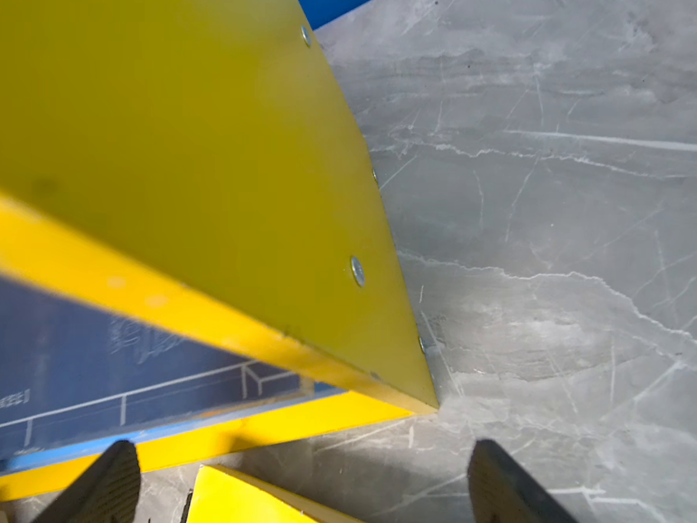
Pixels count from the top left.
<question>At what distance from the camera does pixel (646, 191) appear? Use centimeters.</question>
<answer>25.7 centimetres</answer>
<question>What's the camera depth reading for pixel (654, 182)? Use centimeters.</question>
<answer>25.7 centimetres</answer>
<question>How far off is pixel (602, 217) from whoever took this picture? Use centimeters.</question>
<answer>26.0 centimetres</answer>
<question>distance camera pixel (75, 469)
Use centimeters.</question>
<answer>31.6 centimetres</answer>
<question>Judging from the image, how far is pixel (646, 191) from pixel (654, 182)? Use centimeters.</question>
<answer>0.6 centimetres</answer>
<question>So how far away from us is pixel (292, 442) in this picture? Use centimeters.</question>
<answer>27.5 centimetres</answer>
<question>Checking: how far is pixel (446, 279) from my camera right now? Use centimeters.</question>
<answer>27.8 centimetres</answer>
